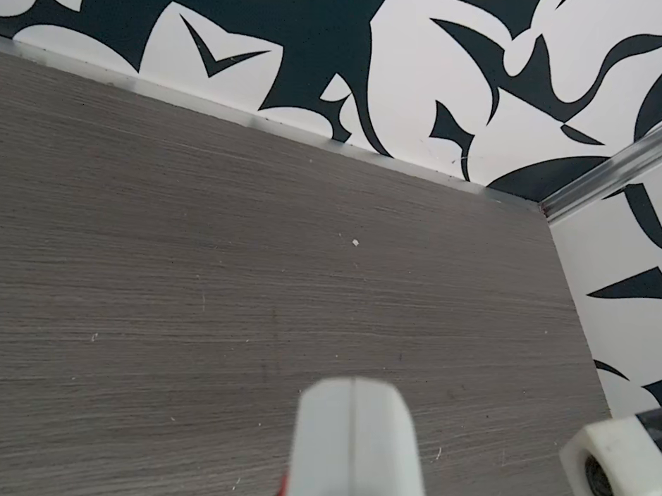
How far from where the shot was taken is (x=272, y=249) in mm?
446

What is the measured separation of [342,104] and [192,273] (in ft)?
0.85

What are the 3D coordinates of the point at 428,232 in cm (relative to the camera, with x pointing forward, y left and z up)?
(58.0, -12.2, 1.9)

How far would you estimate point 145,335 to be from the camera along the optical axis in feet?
1.16

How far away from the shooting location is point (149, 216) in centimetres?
39.2

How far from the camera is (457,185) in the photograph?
677mm

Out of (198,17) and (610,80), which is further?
(610,80)

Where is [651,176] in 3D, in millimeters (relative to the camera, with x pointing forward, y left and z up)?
(688, -473, 98)

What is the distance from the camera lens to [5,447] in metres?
0.28

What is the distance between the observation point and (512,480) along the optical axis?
1.598ft

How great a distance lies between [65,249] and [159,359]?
0.332 feet

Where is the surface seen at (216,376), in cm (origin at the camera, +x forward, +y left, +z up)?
(36.8, 8.7, -9.3)

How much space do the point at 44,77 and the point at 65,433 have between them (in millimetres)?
266

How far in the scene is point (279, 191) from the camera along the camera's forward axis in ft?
1.57

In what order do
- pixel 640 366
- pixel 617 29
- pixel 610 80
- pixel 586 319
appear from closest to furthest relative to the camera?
1. pixel 617 29
2. pixel 610 80
3. pixel 640 366
4. pixel 586 319

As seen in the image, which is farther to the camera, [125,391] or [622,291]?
[622,291]

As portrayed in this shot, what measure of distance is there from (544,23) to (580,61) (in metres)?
0.08

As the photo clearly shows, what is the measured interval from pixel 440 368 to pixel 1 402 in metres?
0.38

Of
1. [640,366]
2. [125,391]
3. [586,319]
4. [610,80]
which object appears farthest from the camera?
[586,319]

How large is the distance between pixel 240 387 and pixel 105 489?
110 millimetres

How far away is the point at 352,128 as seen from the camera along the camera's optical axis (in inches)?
22.64

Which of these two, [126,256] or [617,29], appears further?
[617,29]

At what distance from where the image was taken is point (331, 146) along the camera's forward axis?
1.856 ft
